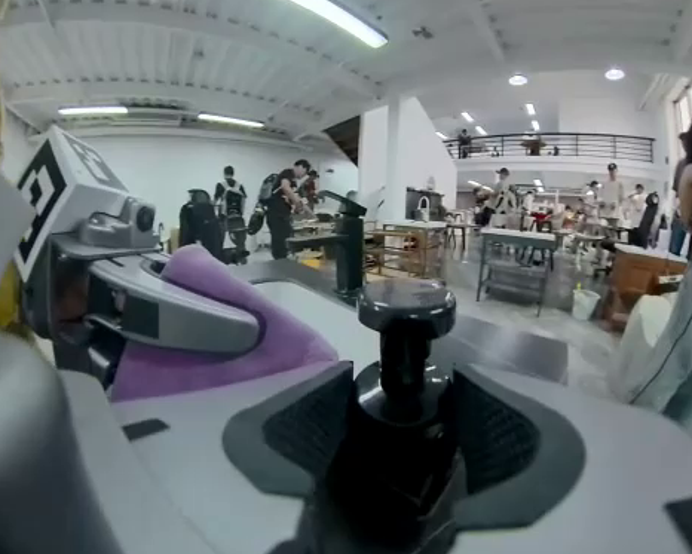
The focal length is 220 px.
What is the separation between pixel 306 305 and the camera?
45.1cm

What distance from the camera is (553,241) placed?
1450 millimetres

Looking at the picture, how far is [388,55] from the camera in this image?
201.6 centimetres

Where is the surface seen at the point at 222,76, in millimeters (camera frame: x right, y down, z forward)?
(-2015, -2817, 2520)

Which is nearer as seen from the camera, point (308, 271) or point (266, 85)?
point (308, 271)

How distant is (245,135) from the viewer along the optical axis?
4.466m

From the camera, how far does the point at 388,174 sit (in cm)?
301.2

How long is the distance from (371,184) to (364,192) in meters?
0.202

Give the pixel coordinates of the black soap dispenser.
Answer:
(400,364)

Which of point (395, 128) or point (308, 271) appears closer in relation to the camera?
point (308, 271)

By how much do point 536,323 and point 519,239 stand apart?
0.811m

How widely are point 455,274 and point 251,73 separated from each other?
4.087 m

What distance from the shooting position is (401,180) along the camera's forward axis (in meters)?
2.993

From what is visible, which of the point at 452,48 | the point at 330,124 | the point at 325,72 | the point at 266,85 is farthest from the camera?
the point at 330,124

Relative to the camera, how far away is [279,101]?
11.502ft

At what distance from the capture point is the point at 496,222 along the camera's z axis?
296.7 cm

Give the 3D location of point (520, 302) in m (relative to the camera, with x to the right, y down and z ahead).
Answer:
(1.852, 0.318, 1.962)

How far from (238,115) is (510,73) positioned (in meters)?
4.228
